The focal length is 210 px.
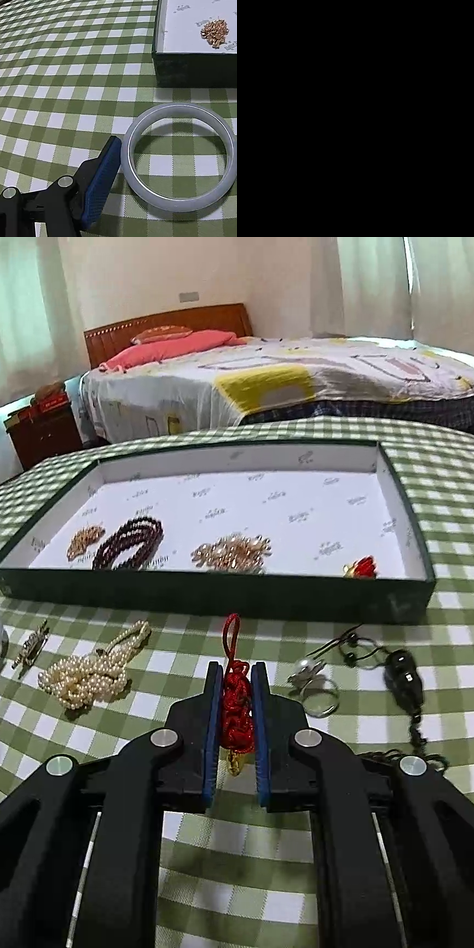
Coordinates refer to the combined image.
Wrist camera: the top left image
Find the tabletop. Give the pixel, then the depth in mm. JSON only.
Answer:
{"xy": [41, 68], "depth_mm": 213}

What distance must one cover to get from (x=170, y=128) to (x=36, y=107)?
0.12 metres

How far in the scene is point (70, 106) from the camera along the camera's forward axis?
0.17 metres

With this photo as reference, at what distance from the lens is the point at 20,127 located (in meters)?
0.18

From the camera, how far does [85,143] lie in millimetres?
153

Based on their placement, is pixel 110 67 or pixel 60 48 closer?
pixel 110 67

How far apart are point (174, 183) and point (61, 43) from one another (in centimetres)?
19.4

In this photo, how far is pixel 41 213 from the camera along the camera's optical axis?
77 millimetres

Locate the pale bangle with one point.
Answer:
(180, 157)

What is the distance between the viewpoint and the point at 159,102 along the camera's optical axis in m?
0.16

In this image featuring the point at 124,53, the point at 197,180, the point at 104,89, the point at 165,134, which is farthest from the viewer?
the point at 124,53

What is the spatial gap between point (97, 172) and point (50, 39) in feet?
0.68

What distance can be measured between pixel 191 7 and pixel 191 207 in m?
0.23

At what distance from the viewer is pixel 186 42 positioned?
18.6 centimetres

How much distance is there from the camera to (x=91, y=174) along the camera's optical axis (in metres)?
0.09

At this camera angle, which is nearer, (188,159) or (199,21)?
(188,159)

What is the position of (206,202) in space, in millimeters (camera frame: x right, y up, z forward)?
(43, -47, 100)

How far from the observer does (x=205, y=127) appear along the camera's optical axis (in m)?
0.14

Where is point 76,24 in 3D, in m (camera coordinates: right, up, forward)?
(-0.062, 0.117, 0.253)
